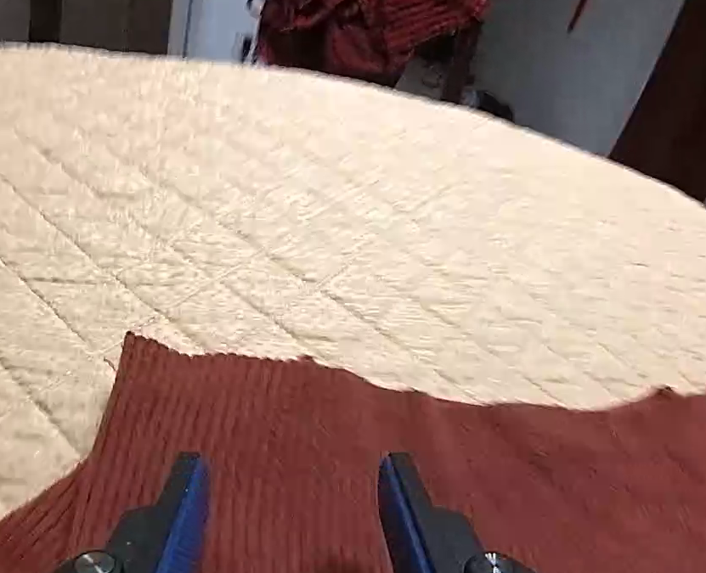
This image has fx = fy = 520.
The photo places the surface at (547, 513) at a depth of 169 mm.
From the camera's viewpoint, the farther of the quilted table at (42, 220) and the rust ribbed garment at (297, 424) is the quilted table.
Of the two, the surface at (346, 164) and the surface at (24, 227), the farther is the surface at (346, 164).
Comparing how far the surface at (430, 558) and the surface at (333, 265) are from the camera, the farther is the surface at (333, 265).
The surface at (479, 571) appears at a camera distance of 74 mm.
Measured from the camera, the surface at (695, 197) is 2516 mm away.
The vector from the surface at (24, 227) to the quilted table at (42, 220) has a length of 10 mm.
